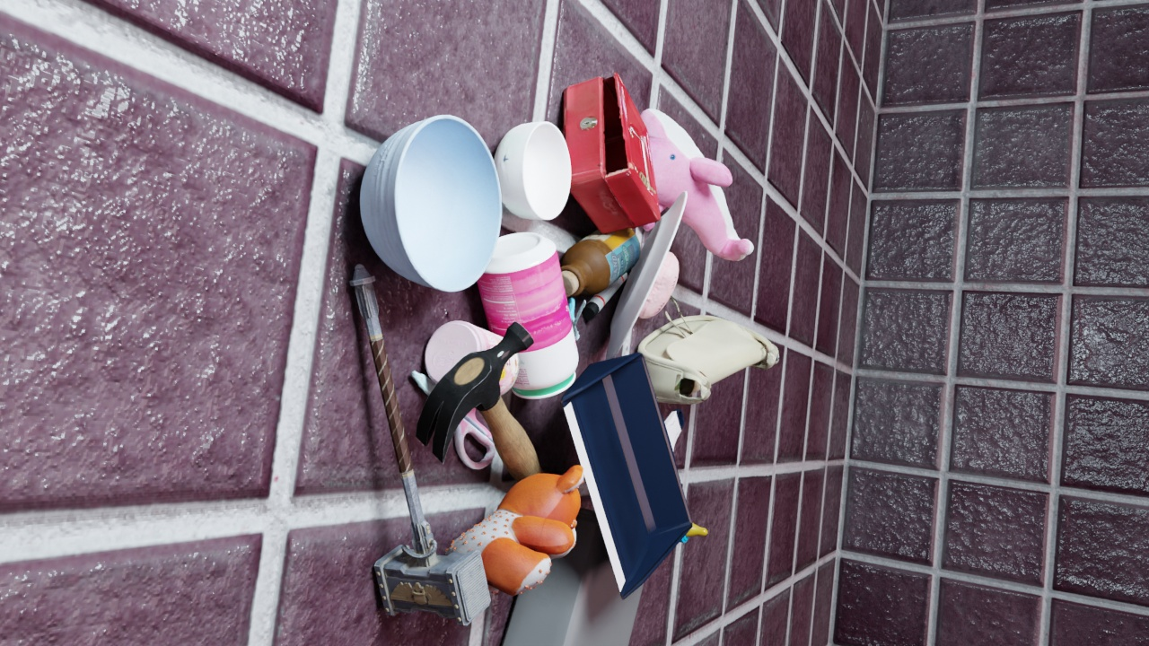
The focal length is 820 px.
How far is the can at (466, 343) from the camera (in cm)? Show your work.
Edges: (425, 347), (518, 364)
True span ≈ 9.4 cm
Apparent span = √((518 - 425)² + (364 - 347)²) = 95 px
Distance = focal length · true span / apparent span = 820 · 9.4 / 95 = 81.1 cm
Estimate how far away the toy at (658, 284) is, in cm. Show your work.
Edges: (673, 252), (644, 319)
True span ≈ 10.7 cm
Apparent span = √((673 - 644)² + (319 - 252)²) = 73 px
Distance = focal length · true span / apparent span = 820 · 10.7 / 73 = 120.2 cm
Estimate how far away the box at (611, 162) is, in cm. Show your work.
Edges: (594, 77), (619, 231)
True span ≈ 18.9 cm
Apparent span = √((619 - 594)² + (231 - 77)²) = 156 px
Distance = focal length · true span / apparent span = 820 · 18.9 / 156 = 99.3 cm
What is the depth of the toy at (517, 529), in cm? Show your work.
Edges: (484, 571), (583, 477)
True span ≈ 13.9 cm
Apparent span = √((583 - 484)² + (571 - 477)²) = 137 px
Distance = focal length · true span / apparent span = 820 · 13.9 / 137 = 83.2 cm
